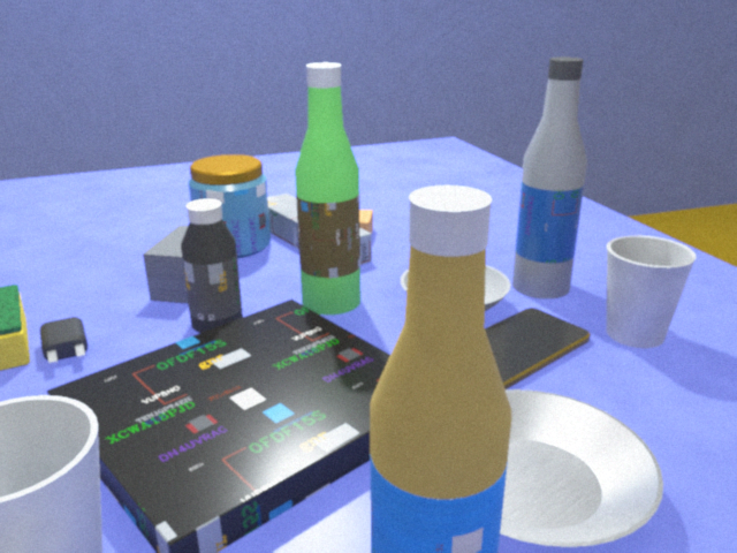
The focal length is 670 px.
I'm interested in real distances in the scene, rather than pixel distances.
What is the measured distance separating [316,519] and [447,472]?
178 mm

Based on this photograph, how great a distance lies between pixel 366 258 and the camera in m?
0.763

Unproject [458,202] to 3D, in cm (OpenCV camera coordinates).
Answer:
(3.3, -2.7, 24.1)

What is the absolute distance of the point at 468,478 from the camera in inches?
10.39

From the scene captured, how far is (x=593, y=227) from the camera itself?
868 millimetres

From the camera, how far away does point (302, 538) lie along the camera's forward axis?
1.303 feet

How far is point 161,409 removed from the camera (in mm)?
471

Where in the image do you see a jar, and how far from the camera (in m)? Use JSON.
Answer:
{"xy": [236, 197], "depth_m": 0.746}

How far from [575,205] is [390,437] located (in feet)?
1.460

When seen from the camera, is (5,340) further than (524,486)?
Yes

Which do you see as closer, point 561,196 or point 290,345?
point 290,345

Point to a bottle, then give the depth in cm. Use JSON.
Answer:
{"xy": [552, 190], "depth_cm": 63.4}

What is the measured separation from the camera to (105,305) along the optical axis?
0.674m

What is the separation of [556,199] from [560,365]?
165 mm

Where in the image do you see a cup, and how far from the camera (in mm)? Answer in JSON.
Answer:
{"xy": [644, 288], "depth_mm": 562}

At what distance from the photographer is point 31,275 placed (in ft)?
2.432

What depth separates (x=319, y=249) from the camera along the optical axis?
62.5 cm

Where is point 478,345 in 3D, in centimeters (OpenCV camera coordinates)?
(4.3, 2.7, 25.8)

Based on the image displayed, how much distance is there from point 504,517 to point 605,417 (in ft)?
0.368

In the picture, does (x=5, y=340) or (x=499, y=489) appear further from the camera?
(x=5, y=340)
